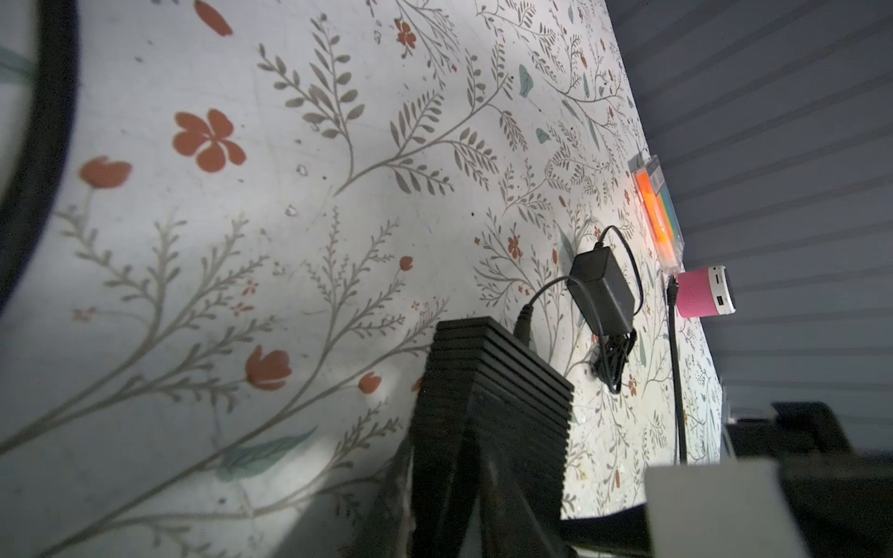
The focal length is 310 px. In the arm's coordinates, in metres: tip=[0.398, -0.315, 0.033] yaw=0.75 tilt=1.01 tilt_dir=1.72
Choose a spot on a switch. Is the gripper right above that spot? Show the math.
Switch: at (493, 387)
Going straight down, the gripper lands at: (443, 460)
Gap right in the picture: about 0.018 m
Gap up in the picture: about 0.020 m
Picture right, in the arm's axes = (cos(yaw), sin(yaw)) = (cos(0.75), sin(0.75)) = (0.732, 0.682)
Picture up, in the arm's axes = (-sin(yaw), cos(yaw)) = (-0.682, 0.732)
Move = gap right * picture right + gap up * picture up = 0.018 * (0.732, 0.682) + 0.020 * (-0.682, 0.732) = (0.000, 0.027) m
Goal = tip + move = (0.398, -0.315) + (0.000, 0.027) = (0.398, -0.288) m
Length of the move = sqrt(0.000^2 + 0.027^2) = 0.027 m
Lined up (within 0.02 m)? 0.027 >= 0.02, so no
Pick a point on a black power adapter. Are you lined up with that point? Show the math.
Black power adapter: at (604, 289)
Going straight down, the gripper lands at: (443, 460)
Gap right in the picture: about 0.140 m
Gap up in the picture: about 0.075 m
Picture right, in the arm's axes = (cos(yaw), sin(yaw)) = (cos(0.75), sin(0.75)) = (0.732, 0.682)
Picture up, in the arm's axes = (-sin(yaw), cos(yaw)) = (-0.682, 0.732)
Move = gap right * picture right + gap up * picture up = 0.140 * (0.732, 0.682) + 0.075 * (-0.682, 0.732) = (0.051, 0.150) m
Goal = tip + move = (0.398, -0.315) + (0.051, 0.150) = (0.449, -0.165) m
Length of the move = sqrt(0.051^2 + 0.150^2) = 0.158 m
Lined up (within 0.02 m)? 0.158 >= 0.02, so no
